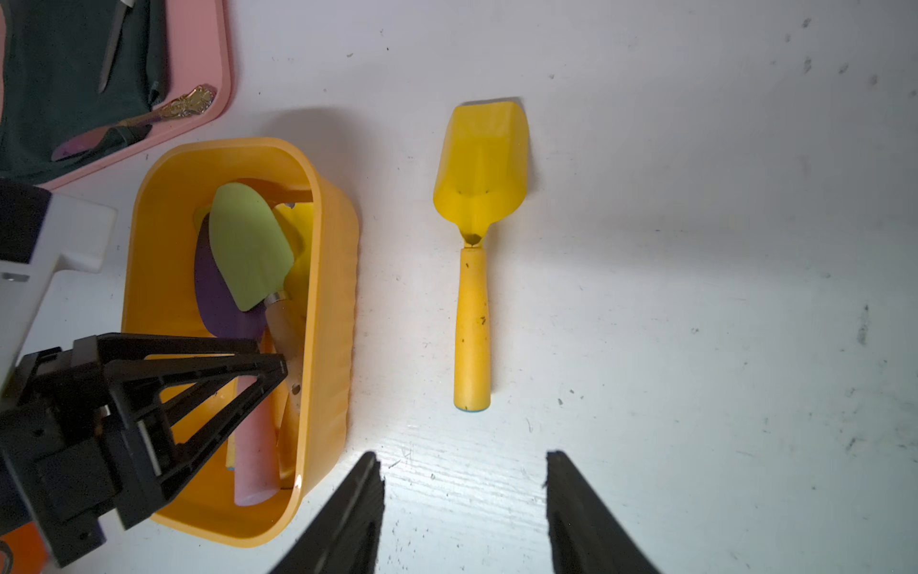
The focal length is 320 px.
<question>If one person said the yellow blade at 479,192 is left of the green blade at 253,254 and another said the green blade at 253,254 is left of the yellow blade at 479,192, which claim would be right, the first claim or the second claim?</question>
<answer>the second claim</answer>
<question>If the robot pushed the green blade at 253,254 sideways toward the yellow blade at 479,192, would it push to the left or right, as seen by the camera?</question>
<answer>right</answer>
